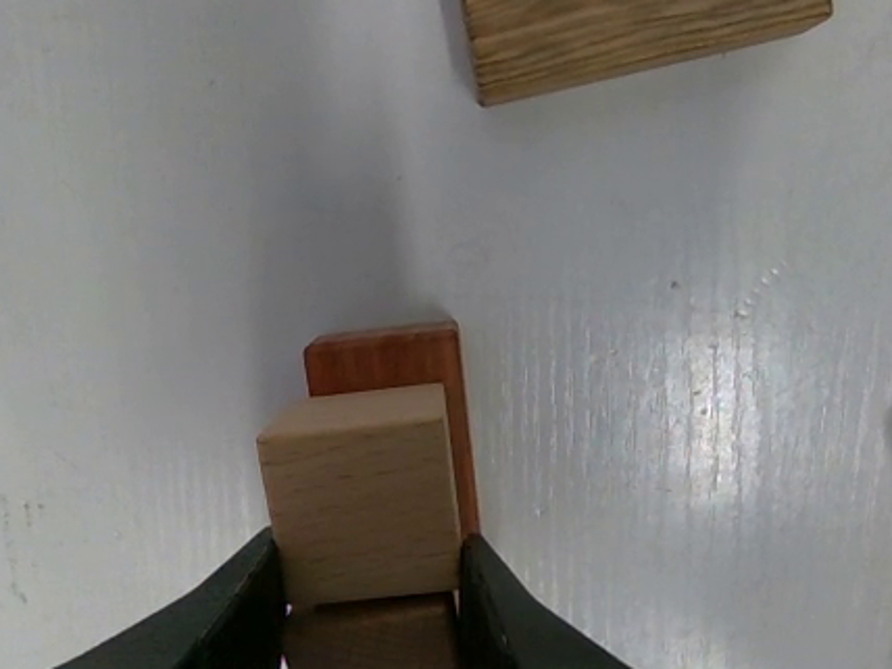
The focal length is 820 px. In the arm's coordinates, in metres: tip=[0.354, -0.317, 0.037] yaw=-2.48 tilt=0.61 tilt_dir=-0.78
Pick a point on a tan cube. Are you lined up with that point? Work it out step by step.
Tan cube: pixel (359, 484)
Where the gripper would land if it went straight down: (373, 548)
Offset right in the image ≈ 0.000 m
Offset up in the image ≈ 0.018 m
Image right, in the arm's axes = (cos(yaw), sin(yaw)) = (cos(-2.48), sin(-2.48)) = (-0.789, -0.614)
Image up, in the arm's axes = (-sin(yaw), cos(yaw)) = (0.614, -0.789)
Move = offset right × image right + offset up × image up = 0.000 × (-0.789, -0.614) + 0.018 × (0.614, -0.789) = (0.011, -0.014) m
New position = tip + move = (0.354, -0.317) + (0.011, -0.014) = (0.365, -0.331) m
Length of the move = √(0.011² + (-0.014)²) = 0.018 m
Lined up (within 0.02 m)? 0.018 < 0.02, so yes
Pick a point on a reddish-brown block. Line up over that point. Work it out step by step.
Reddish-brown block: pixel (384, 357)
Where the gripper would land if it went straight down: (373, 548)
Offset right in the image ≈ 0.000 m
Offset up in the image ≈ 0.033 m
Image right, in the arm's axes = (cos(yaw), sin(yaw)) = (cos(-2.48), sin(-2.48)) = (-0.789, -0.614)
Image up, in the arm's axes = (-sin(yaw), cos(yaw)) = (0.614, -0.789)
Move = offset right × image right + offset up × image up = 0.000 × (-0.789, -0.614) + 0.033 × (0.614, -0.789) = (0.020, -0.026) m
New position = tip + move = (0.354, -0.317) + (0.020, -0.026) = (0.374, -0.343) m
Length of the move = √(0.020² + (-0.026)²) = 0.033 m
Lined up already (within 0.02 m)? 0.033 ≥ 0.02, so no
